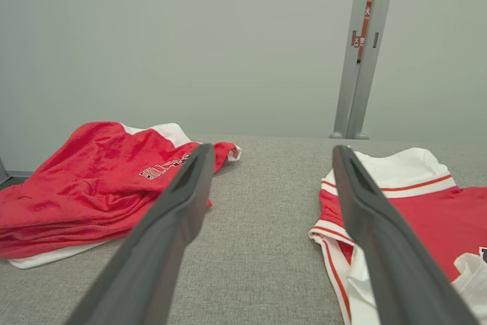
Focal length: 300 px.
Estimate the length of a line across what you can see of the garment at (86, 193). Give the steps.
Physical size ≈ 24.4 cm
Edge pixels: (3, 257), (177, 124)
Size in pixels = √((177 − 3)² + (257 − 124)²) = 219 px
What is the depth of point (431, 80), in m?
0.73
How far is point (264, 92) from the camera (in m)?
0.75
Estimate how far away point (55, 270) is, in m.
0.25
